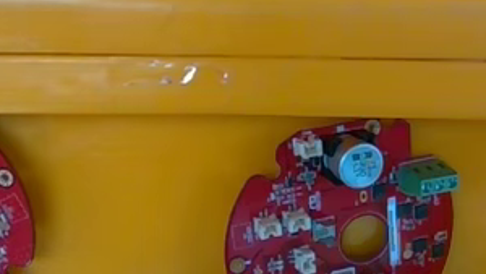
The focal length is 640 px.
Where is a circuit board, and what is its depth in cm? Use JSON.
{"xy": [282, 253], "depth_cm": 23.5}
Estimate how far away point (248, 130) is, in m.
0.233
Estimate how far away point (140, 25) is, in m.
0.158
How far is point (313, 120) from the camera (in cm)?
23.1
